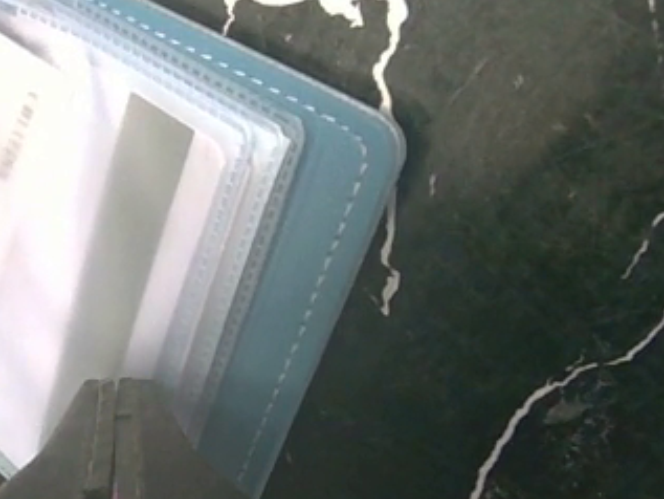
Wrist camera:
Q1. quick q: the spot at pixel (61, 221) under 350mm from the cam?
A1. Yes.

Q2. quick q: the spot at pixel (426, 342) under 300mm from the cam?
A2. Yes.

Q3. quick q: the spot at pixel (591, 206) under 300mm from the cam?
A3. Yes.

